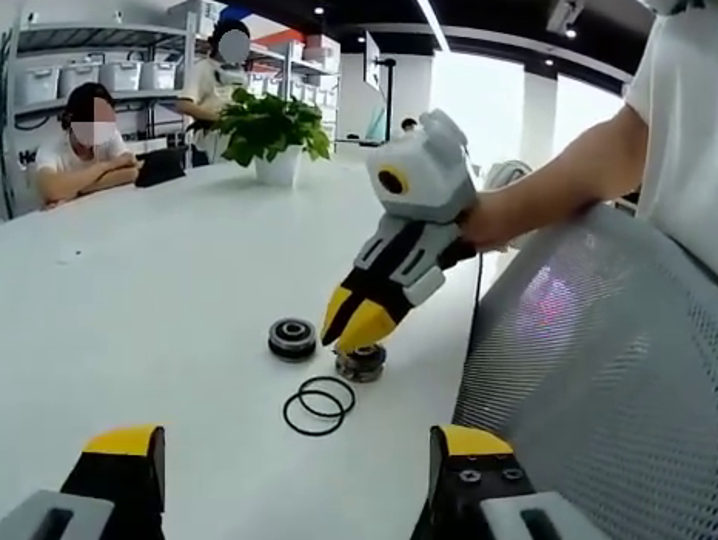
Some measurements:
Check which of the spot at (x=201, y=30) and the spot at (x=533, y=372) is farther from the camera.
(1) the spot at (x=533, y=372)
(2) the spot at (x=201, y=30)
-> (2) the spot at (x=201, y=30)
What depth would a depth sensor at the camera report for the spot at (x=293, y=519)?
(1) 14 cm
(2) 32 cm
-> (1) 14 cm
Tell which is farther away: the spot at (x=358, y=209) or the spot at (x=185, y=175).
(1) the spot at (x=358, y=209)
(2) the spot at (x=185, y=175)
-> (2) the spot at (x=185, y=175)
Let me know the depth of the spot at (x=80, y=258).
(1) 172 cm
(2) 82 cm
(3) 39 cm
(4) 19 cm
-> (3) 39 cm
For this image, is the spot at (x=390, y=96) less than 500 cm away from the camera?
(1) Yes
(2) No
-> (1) Yes
